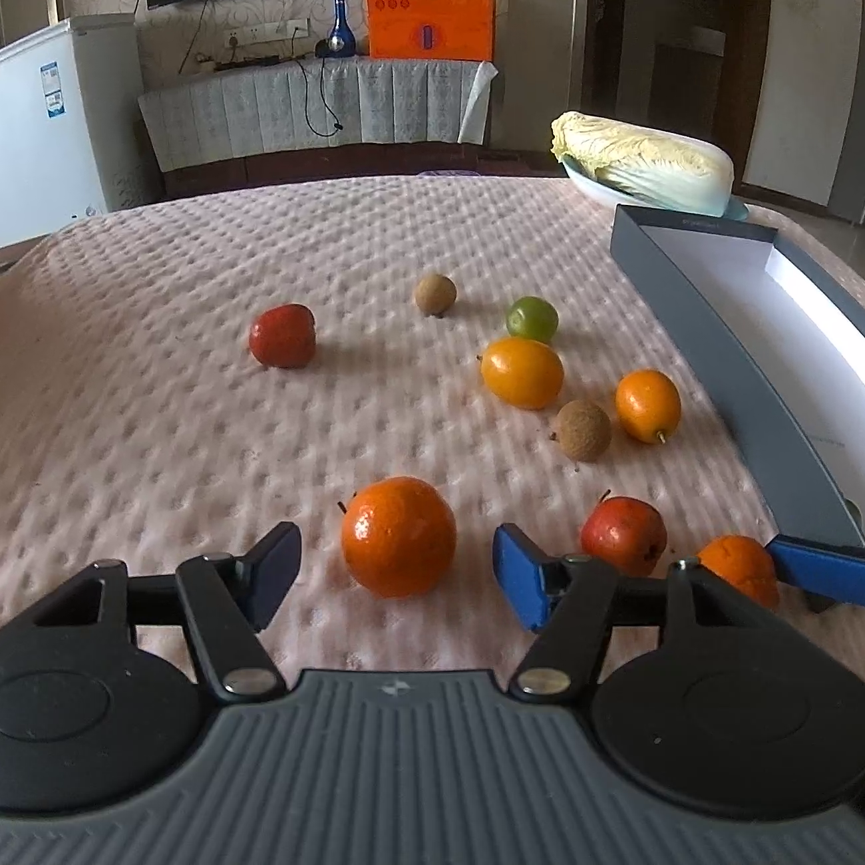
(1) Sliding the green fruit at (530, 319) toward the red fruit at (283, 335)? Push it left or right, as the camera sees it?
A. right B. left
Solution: B
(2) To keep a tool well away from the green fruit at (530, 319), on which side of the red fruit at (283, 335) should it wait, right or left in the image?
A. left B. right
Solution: A
